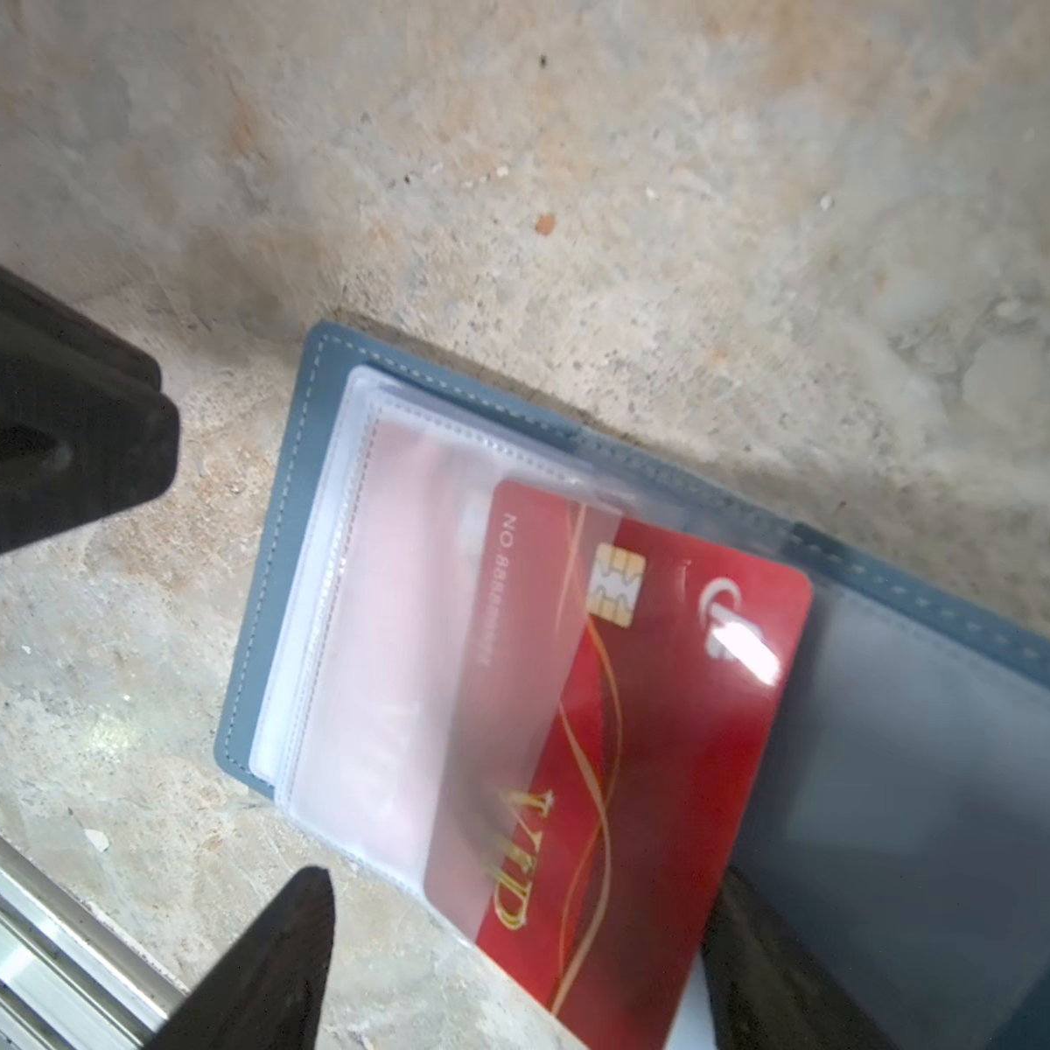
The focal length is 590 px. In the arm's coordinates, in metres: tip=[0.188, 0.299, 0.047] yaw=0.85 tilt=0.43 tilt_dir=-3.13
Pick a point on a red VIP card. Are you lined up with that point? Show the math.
Red VIP card: at (633, 643)
Spot straight below the gripper: (521, 852)
Offset right in the picture ≈ 0.019 m
Offset up in the picture ≈ 0.039 m
Picture right, in the arm's axes = (cos(yaw), sin(yaw)) = (cos(0.85), sin(0.85)) = (0.660, 0.751)
Picture up, in the arm's axes = (-sin(yaw), cos(yaw)) = (-0.751, 0.660)
Move = offset right × picture right + offset up × picture up = 0.019 × (0.660, 0.751) + 0.039 × (-0.751, 0.660) = (-0.017, 0.040) m
Goal = tip + move = (0.188, 0.299) + (-0.017, 0.040) = (0.171, 0.339) m
Length of the move = √((-0.017)² + 0.040²) = 0.043 m
Lined up (within 0.02 m)? 0.043 ≥ 0.02, so no
